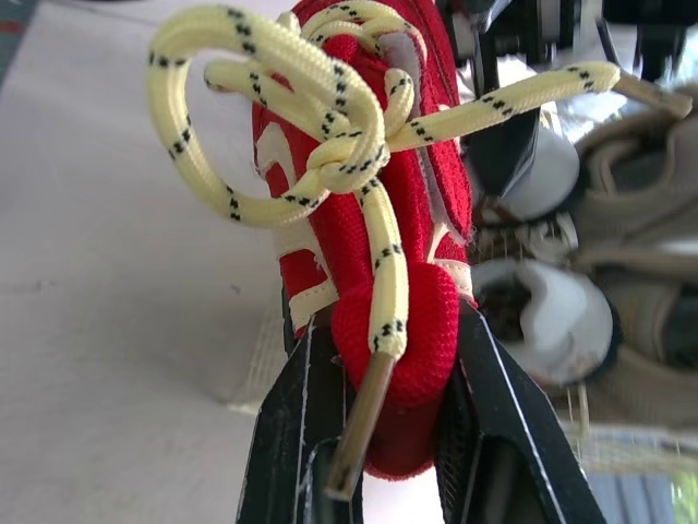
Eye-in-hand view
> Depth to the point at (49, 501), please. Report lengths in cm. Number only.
23.6
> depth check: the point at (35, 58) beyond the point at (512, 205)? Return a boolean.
True
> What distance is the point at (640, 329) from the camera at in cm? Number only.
21.4
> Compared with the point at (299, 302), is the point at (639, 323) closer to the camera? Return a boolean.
False
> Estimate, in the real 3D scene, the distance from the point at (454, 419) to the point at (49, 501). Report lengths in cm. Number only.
27.5
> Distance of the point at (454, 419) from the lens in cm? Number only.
6.1
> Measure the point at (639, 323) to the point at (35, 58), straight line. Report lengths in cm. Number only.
42.9
